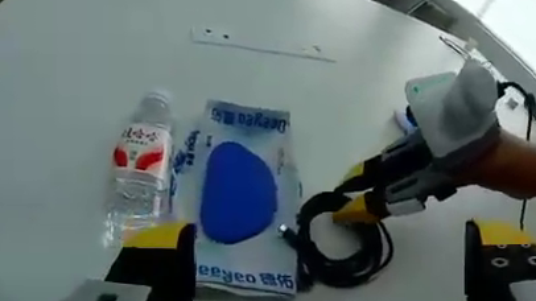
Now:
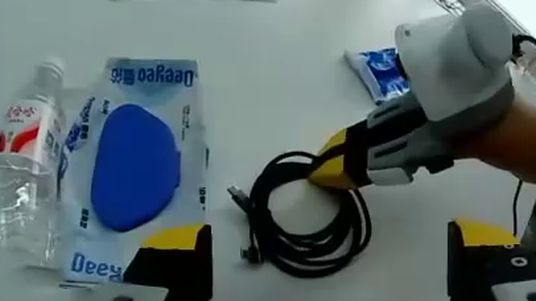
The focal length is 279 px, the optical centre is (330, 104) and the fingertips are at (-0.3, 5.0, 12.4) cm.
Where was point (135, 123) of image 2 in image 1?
[236, 157]
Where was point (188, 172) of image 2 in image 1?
[283, 201]
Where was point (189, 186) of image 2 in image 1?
[285, 212]
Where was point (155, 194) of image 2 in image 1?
[255, 217]
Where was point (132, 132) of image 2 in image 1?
[234, 164]
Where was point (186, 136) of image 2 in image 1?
[282, 173]
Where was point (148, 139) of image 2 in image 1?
[248, 171]
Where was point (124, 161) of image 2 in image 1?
[231, 188]
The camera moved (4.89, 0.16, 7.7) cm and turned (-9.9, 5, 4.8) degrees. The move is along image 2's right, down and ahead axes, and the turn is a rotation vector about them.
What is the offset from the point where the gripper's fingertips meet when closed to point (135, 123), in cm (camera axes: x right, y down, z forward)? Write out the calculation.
Match in image 1: (236, 157)
Lens distortion: too large to triangulate
Depth by eye ~ 19.6 cm
Right of the camera ~ -16.7 cm
Down from the camera ~ 1.6 cm
From the fingertips = (right, down, depth) - fingertips = (-16.7, 1.6, 19.6) - (-0.3, 5.0, 12.4) = (-16.4, -3.4, 7.2) cm
Would closing now pinch that exact spot? no
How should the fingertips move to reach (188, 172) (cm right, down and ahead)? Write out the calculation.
Match in image 1: (283, 201)
Lens distortion: too large to triangulate
Depth by eye ~ 19.7 cm
Right of the camera ~ -11.3 cm
Down from the camera ~ 5.4 cm
From the fingertips = (right, down, depth) - fingertips = (-11.3, 5.4, 19.7) - (-0.3, 5.0, 12.4) = (-11.0, 0.4, 7.3) cm
Would closing now pinch that exact spot? no
